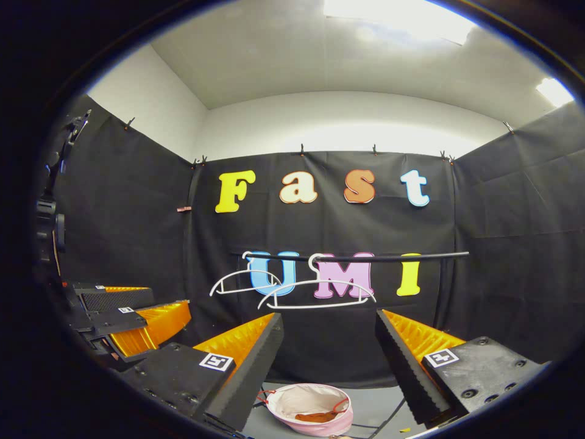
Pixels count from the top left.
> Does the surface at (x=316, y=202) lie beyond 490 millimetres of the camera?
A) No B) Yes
B
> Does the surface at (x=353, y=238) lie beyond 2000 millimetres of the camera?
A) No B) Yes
A
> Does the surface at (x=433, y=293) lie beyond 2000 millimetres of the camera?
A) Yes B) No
B
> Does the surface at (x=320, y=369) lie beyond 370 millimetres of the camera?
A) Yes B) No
A
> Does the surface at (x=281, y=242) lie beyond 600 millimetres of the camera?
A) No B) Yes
B
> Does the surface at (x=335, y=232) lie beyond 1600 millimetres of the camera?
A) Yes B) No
B
